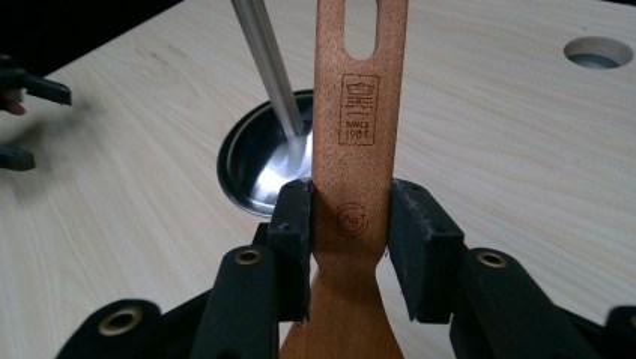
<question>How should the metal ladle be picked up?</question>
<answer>It should be grasped by its long handle and lifted steadily, keeping the bowl level if it holds anything.</answer>
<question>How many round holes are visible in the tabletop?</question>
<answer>One round hole.</answer>
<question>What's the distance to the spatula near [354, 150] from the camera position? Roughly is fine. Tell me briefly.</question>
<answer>About 9 centimetres.</answer>
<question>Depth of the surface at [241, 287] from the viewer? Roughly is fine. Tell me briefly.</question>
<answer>About 6 centimetres.</answer>
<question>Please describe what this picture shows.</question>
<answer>A dark gripper holds a flat wooden utensil with engraved markings above a light wood-grain table, on which there is a shiny round metal bowl shape with a metal rod extending from it.</answer>
